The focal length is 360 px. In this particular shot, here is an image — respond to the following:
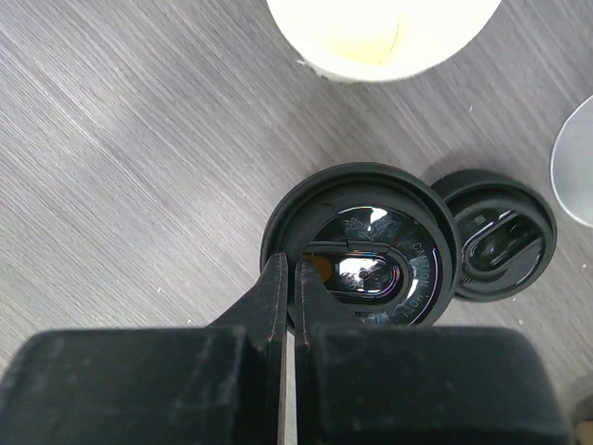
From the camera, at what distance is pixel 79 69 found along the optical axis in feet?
0.800

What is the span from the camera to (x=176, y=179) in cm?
26.2

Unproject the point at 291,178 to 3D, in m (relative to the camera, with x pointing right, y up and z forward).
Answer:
(-0.005, 0.031, 0.262)

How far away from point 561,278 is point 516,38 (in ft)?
0.599

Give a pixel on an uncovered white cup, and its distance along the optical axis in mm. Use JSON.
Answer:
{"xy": [380, 32], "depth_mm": 238}

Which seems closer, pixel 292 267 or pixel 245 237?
pixel 292 267

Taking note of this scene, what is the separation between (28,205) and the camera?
266 mm

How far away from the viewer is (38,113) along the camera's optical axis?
25.0cm

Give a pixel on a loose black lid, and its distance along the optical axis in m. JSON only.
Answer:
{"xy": [498, 236], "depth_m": 0.230}

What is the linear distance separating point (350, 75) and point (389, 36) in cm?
12.8

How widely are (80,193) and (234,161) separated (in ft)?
0.384

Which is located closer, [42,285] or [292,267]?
[292,267]

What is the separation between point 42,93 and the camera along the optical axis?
0.247 metres

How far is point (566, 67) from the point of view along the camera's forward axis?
9.62 inches

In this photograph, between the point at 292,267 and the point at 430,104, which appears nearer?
the point at 292,267

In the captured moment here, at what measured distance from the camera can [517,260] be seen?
23.1 centimetres

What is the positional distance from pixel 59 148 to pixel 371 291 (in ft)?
0.787

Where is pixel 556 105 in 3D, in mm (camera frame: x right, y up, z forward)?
(180, 81, 250)

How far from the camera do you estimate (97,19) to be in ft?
0.775
